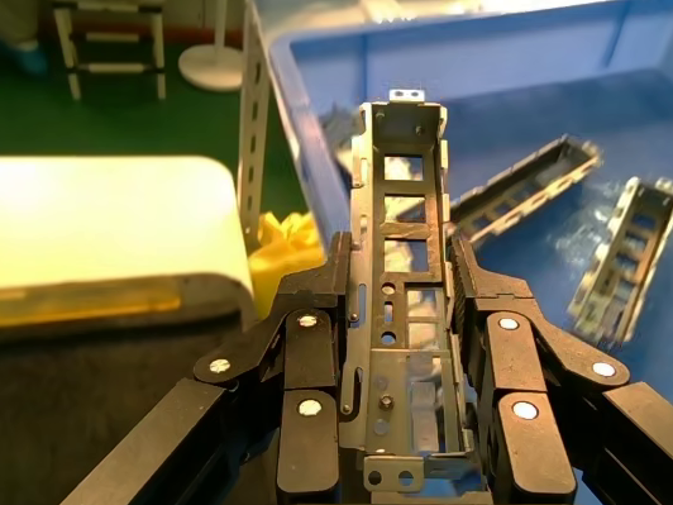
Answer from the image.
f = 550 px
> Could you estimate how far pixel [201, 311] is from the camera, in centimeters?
59cm
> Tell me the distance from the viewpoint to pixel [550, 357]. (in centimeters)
10cm
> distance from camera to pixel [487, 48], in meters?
0.40m
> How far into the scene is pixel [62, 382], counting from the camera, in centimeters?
51cm
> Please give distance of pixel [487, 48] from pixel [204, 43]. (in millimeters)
2395mm
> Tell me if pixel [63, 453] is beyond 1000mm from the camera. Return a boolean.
false
